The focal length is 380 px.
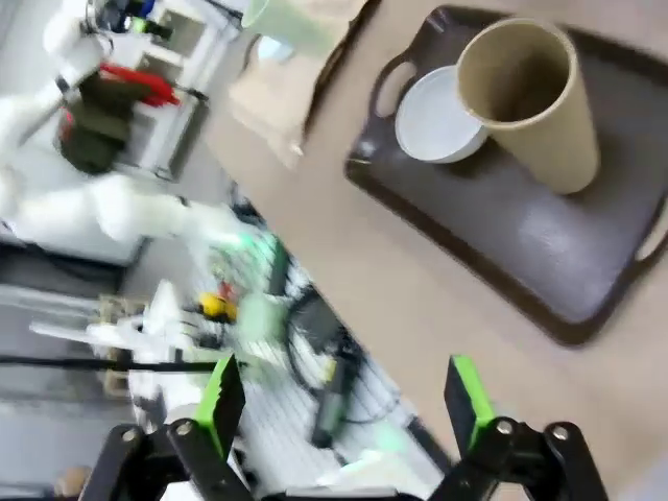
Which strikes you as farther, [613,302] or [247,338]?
[247,338]

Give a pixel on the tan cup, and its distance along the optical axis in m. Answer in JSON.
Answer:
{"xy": [533, 100], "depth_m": 0.279}

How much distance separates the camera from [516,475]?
85 mm

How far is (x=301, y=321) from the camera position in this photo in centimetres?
76.2

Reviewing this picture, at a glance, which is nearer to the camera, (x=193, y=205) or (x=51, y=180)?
(x=193, y=205)

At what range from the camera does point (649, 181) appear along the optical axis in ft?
0.83

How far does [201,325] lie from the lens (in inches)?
39.80

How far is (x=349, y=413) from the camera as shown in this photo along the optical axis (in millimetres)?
647

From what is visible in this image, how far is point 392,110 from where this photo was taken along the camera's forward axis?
492 millimetres

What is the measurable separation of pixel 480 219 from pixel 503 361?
148 millimetres

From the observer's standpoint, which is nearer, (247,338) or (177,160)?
(247,338)

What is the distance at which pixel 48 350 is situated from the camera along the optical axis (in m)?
3.24

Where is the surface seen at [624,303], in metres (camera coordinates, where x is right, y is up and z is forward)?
(0.248, -0.038, 0.261)

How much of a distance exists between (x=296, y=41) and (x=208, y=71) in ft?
11.85

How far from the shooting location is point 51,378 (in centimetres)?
285.5

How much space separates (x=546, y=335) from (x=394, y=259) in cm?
21.1

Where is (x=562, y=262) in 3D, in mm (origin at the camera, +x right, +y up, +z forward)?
(206, -3, 309)
